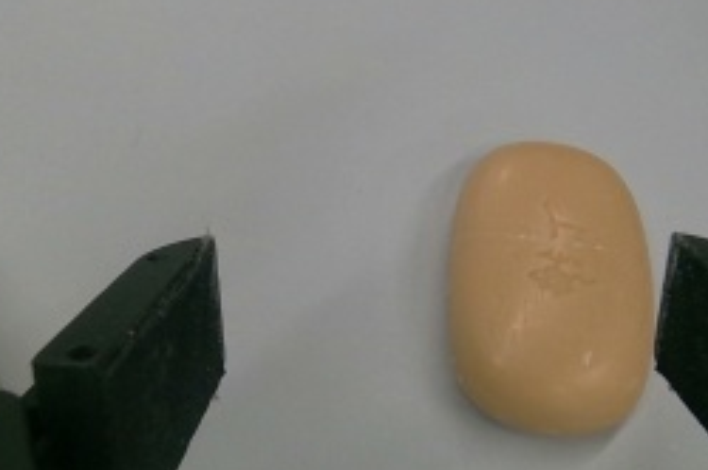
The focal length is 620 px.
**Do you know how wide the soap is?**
approx. 5.4 cm

